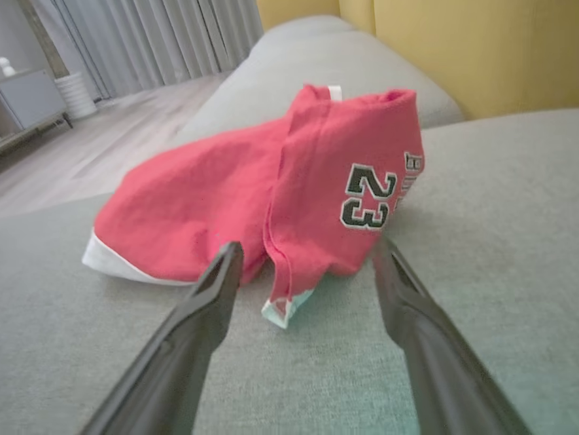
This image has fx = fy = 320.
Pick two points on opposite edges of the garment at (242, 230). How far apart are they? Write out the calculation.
True size: about 18.9 cm
Edge pixels: (137, 280), (421, 148)
Size in pixels = sqrt((421 - 137)^2 + (280 - 148)^2) = 313 px
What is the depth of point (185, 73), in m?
3.302
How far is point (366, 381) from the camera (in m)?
0.145
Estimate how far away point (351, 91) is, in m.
0.584
